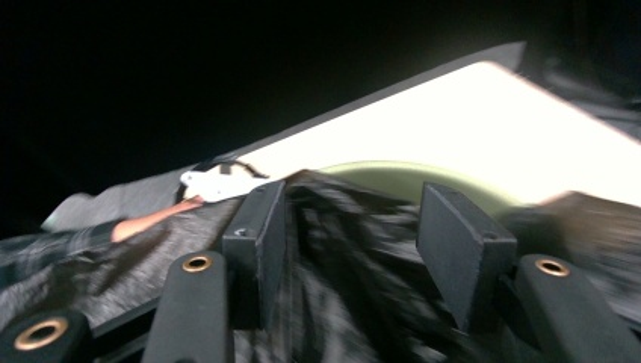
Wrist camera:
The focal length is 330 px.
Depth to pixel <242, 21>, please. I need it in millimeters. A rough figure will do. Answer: 1028
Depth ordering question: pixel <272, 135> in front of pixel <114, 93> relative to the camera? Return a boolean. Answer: false
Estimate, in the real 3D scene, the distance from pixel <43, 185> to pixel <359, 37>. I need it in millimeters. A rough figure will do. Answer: 1259
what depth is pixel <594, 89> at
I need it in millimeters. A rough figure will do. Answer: 1409
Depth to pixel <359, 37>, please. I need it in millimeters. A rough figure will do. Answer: 1190
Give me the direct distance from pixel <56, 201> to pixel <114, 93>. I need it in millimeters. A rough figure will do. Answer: 527
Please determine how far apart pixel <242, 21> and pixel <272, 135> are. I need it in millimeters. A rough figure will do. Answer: 458
